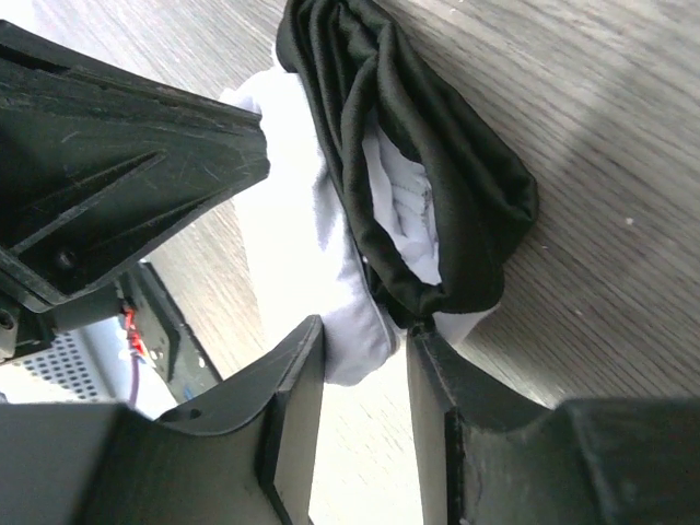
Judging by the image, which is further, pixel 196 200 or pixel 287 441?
pixel 196 200

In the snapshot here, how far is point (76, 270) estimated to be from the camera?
0.471 feet

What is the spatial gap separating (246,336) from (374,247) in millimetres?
168

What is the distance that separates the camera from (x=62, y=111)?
117mm

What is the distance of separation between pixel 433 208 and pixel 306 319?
0.05 meters

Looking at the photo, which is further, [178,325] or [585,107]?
[178,325]

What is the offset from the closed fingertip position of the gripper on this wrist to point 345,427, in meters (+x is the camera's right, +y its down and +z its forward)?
(-0.007, 0.055, 0.066)

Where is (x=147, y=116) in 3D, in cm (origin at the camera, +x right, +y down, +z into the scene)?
(-5.5, -4.0, 13.1)

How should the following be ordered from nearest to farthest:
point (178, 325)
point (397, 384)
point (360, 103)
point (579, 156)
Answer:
1. point (579, 156)
2. point (360, 103)
3. point (397, 384)
4. point (178, 325)

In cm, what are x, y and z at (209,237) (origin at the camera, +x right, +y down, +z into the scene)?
(-8.0, -1.4, 27.4)

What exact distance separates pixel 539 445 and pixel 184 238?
294 millimetres

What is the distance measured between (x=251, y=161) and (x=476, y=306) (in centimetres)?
8.4

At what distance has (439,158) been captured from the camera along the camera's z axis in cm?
11.2

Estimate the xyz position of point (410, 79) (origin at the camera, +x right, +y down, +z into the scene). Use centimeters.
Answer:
(1.6, -4.7, 12.1)

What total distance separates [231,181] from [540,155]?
0.09 m

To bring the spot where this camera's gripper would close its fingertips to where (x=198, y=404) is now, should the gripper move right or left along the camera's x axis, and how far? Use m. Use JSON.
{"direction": "left", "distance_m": 0.030}

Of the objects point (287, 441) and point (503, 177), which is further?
point (503, 177)

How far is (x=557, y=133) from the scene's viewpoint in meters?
0.10

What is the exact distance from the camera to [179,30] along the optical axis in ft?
0.76

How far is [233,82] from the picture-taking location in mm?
206

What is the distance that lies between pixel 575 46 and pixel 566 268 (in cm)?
4.9

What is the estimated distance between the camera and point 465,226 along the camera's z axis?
0.366 feet

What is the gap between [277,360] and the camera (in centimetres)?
10.4

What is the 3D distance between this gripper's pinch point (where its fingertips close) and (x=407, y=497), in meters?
0.09

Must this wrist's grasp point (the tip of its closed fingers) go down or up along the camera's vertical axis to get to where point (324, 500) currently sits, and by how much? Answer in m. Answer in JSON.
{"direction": "down", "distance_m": 0.108}

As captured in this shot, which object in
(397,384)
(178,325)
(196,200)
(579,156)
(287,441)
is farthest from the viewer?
(178,325)

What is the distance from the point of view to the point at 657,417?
33 millimetres
